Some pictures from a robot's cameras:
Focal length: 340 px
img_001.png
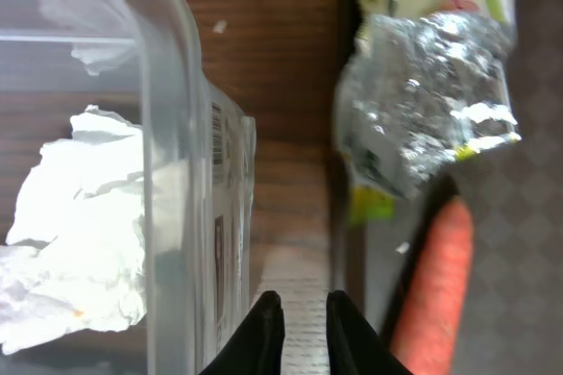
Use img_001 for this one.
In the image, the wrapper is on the right.
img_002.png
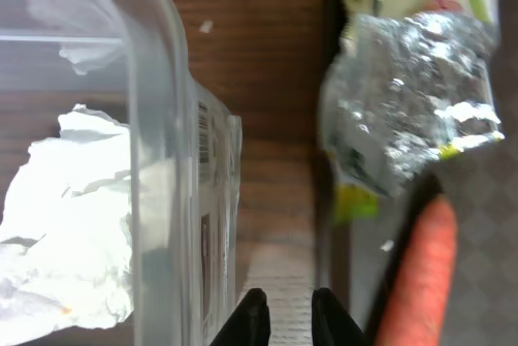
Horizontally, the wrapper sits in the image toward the right.
